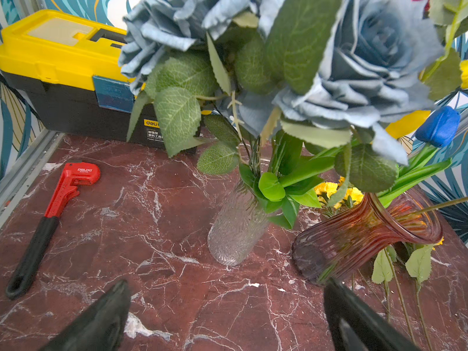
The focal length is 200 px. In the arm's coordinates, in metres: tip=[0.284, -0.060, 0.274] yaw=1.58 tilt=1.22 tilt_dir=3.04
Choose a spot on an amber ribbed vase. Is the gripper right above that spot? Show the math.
Amber ribbed vase: at (337, 245)
Where the gripper would land: (170, 338)
Gap right in the image: about 0.238 m
Gap up in the image: about 0.110 m
Image right, in the arm's axes = (cos(yaw), sin(yaw)) = (cos(1.58), sin(1.58)) = (-0.009, 1.000)
Image up, in the arm's axes = (-sin(yaw), cos(yaw)) = (-1.000, -0.009)
Move = gap right * image right + gap up * image up = 0.238 * (-0.009, 1.000) + 0.110 * (-1.000, -0.009) = (-0.112, 0.237) m
New position = tip + move = (0.284, -0.060) + (-0.112, 0.237) = (0.172, 0.177) m
Length of the move = sqrt((-0.112)^2 + 0.237^2) = 0.262 m
Lined up (within 0.02 m)? 0.262 >= 0.02, so no
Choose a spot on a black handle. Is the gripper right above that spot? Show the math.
Black handle: at (21, 280)
Where the gripper would land: (170, 338)
Gap right in the image: about -0.212 m
Gap up in the image: about 0.053 m
Image right, in the arm's axes = (cos(yaw), sin(yaw)) = (cos(1.58), sin(1.58)) = (-0.009, 1.000)
Image up, in the arm's axes = (-sin(yaw), cos(yaw)) = (-1.000, -0.009)
Move = gap right * image right + gap up * image up = -0.212 * (-0.009, 1.000) + 0.053 * (-1.000, -0.009) = (-0.051, -0.212) m
New position = tip + move = (0.284, -0.060) + (-0.051, -0.212) = (0.233, -0.272) m
Length of the move = sqrt((-0.051)^2 + (-0.212)^2) = 0.218 m
Lined up (within 0.02 m)? 0.218 >= 0.02, so no
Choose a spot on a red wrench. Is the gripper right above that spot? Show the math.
Red wrench: at (80, 173)
Where the gripper would land: (170, 338)
Gap right in the image: about -0.213 m
Gap up in the image: about 0.225 m
Image right, in the arm's axes = (cos(yaw), sin(yaw)) = (cos(1.58), sin(1.58)) = (-0.009, 1.000)
Image up, in the arm's axes = (-sin(yaw), cos(yaw)) = (-1.000, -0.009)
Move = gap right * image right + gap up * image up = -0.213 * (-0.009, 1.000) + 0.225 * (-1.000, -0.009) = (-0.223, -0.215) m
New position = tip + move = (0.284, -0.060) + (-0.223, -0.215) = (0.061, -0.275) m
Length of the move = sqrt((-0.223)^2 + (-0.215)^2) = 0.310 m
Lined up (within 0.02 m)? 0.310 >= 0.02, so no
